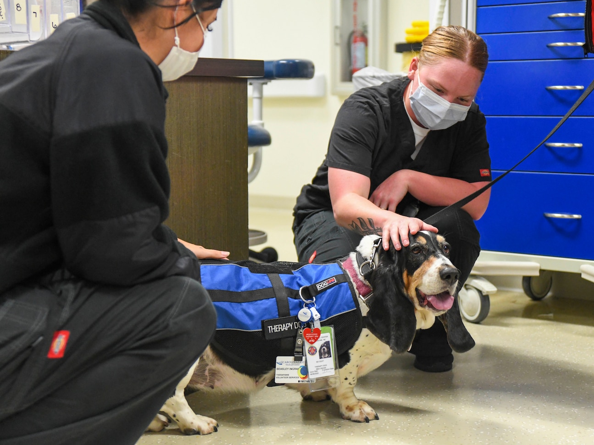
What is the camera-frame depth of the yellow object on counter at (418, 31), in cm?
330.5
